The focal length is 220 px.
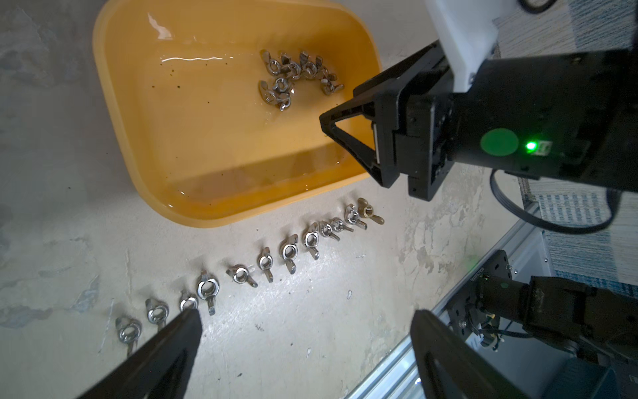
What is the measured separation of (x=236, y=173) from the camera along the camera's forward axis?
23.2 centimetres

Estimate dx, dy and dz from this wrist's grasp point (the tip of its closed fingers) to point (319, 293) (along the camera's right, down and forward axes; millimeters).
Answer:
(13, 63, 178)

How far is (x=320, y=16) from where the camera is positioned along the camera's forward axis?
0.714 feet

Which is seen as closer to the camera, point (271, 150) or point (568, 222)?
point (271, 150)

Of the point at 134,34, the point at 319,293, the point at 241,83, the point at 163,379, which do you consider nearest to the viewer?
the point at 163,379

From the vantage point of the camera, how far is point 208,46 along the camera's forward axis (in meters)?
0.217

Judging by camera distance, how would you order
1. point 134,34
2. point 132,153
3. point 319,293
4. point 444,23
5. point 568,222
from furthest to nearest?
point 568,222 → point 319,293 → point 134,34 → point 132,153 → point 444,23

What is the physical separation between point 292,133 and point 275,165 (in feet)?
0.138

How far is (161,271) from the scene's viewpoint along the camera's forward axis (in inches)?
7.98

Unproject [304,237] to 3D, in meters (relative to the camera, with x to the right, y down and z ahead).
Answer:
(-0.005, 0.048, 0.263)

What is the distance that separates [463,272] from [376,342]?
0.222m

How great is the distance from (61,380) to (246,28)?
31.0 centimetres

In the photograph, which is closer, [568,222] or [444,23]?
[444,23]

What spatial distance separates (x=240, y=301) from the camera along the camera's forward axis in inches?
9.12

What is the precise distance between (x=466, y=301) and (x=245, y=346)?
38.1cm

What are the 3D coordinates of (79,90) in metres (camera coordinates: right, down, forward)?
(-0.188, -0.079, 0.183)

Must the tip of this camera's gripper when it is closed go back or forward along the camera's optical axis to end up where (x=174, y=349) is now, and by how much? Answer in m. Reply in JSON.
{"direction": "back", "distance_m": 0.022}

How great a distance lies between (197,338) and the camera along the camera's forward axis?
0.091 meters

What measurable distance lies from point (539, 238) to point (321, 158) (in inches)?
24.96

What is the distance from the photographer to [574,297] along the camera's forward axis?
0.308m

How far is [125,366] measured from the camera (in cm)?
6.2

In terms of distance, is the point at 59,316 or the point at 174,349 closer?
the point at 174,349

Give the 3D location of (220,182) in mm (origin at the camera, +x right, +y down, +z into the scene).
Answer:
(-89, -11, 224)

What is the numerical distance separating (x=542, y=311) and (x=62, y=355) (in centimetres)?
55.2

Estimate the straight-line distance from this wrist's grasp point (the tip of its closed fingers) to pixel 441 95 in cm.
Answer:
11.9

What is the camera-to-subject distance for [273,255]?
0.249 m

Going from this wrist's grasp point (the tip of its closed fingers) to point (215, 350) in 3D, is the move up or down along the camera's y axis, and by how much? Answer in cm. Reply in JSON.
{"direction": "down", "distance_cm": 9.3}
